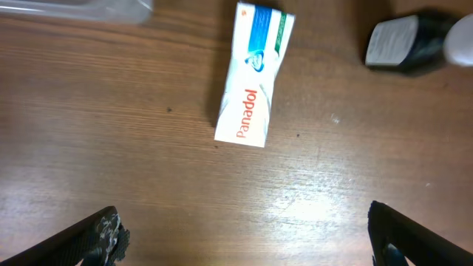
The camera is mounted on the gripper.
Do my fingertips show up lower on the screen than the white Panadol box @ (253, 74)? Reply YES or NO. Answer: YES
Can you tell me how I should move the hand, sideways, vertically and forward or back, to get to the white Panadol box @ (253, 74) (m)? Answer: Right: 0.016 meters, up: 0.031 meters, forward: 0.137 meters
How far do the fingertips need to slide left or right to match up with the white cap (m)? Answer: Right: 0.135 meters
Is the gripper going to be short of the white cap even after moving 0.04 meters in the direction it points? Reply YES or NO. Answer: YES
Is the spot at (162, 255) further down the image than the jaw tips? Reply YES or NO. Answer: YES
